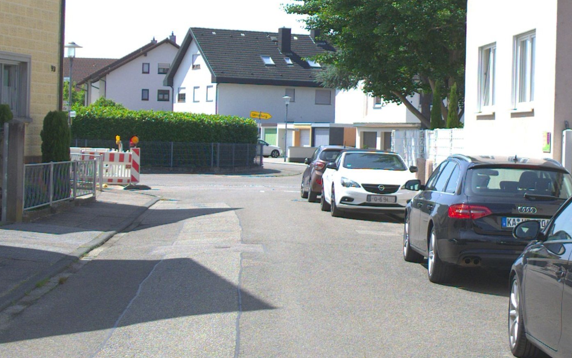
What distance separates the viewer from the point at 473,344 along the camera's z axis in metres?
10.8

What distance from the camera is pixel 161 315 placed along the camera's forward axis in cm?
1220

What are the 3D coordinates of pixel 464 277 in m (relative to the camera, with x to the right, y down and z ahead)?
(1.98, 1.08, 15.51)

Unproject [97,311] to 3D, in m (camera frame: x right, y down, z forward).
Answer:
(-1.73, 1.21, 12.96)

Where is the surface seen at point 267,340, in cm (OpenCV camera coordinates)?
(-14, 121, 1062)

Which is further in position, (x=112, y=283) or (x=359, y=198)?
(x=359, y=198)

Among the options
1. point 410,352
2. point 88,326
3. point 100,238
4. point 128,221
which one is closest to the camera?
point 410,352

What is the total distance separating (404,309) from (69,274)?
497 cm

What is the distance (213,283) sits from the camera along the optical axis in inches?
588

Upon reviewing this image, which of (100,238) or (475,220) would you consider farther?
(100,238)

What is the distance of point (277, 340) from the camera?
10.7 metres

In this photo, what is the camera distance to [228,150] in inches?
2413

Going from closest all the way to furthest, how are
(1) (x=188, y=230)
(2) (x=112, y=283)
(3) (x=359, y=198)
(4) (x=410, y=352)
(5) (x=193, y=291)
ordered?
(4) (x=410, y=352), (5) (x=193, y=291), (2) (x=112, y=283), (1) (x=188, y=230), (3) (x=359, y=198)

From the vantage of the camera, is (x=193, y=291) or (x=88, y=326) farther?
(x=193, y=291)

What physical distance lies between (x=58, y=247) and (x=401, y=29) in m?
19.7

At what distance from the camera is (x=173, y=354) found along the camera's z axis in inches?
391

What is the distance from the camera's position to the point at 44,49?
31.6 m

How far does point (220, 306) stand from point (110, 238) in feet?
30.7

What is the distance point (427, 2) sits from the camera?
123ft

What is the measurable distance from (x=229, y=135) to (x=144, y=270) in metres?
44.1

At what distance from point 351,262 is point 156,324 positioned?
645 cm

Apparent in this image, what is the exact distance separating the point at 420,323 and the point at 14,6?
19951mm

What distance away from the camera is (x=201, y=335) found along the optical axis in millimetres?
10968
